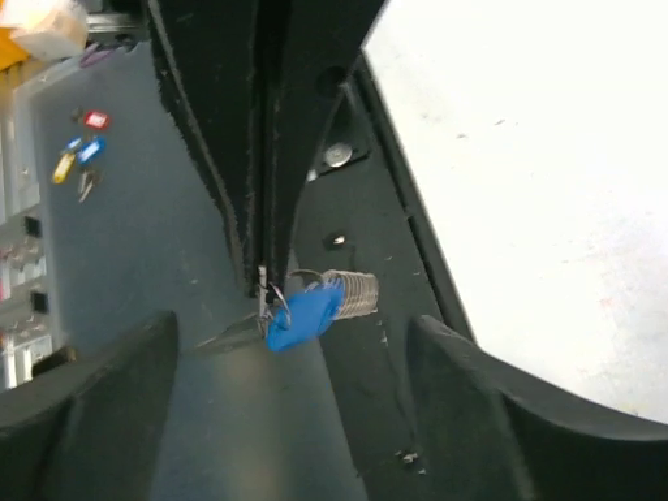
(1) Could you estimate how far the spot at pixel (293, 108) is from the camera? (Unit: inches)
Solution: About 4.9 in
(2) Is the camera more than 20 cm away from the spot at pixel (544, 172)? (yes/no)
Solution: Yes
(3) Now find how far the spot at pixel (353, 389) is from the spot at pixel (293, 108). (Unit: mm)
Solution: About 454 mm
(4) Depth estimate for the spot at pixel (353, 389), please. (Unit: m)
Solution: About 0.541 m
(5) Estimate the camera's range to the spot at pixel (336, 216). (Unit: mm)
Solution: About 598 mm
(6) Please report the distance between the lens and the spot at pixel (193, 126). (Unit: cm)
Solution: About 12.4 cm
